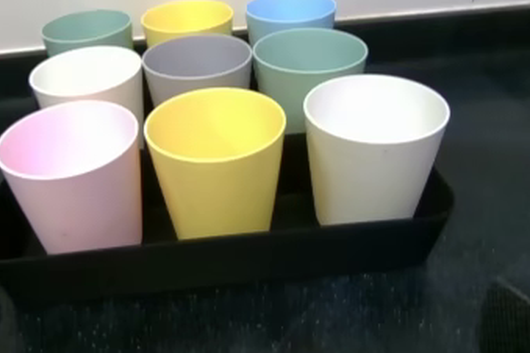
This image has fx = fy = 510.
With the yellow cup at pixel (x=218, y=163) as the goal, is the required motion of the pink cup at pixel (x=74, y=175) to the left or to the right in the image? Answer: Right
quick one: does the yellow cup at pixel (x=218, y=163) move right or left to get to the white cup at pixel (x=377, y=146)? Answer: Right
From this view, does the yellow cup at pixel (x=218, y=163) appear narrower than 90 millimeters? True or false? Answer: True
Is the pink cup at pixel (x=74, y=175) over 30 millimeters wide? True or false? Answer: True
